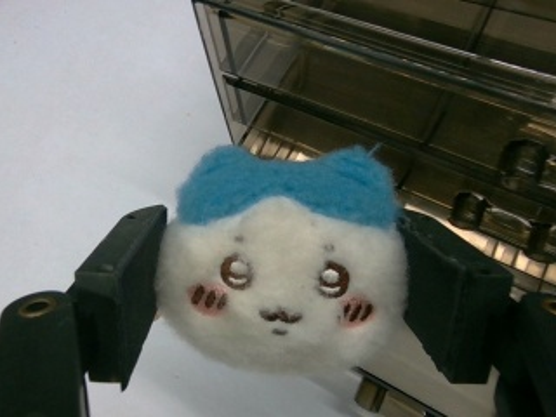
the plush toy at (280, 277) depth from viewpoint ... 6.7 cm
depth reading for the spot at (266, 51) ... 12.6 cm
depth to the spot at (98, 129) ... 22.3 cm
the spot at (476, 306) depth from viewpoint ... 6.9 cm
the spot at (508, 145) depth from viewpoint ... 11.0 cm
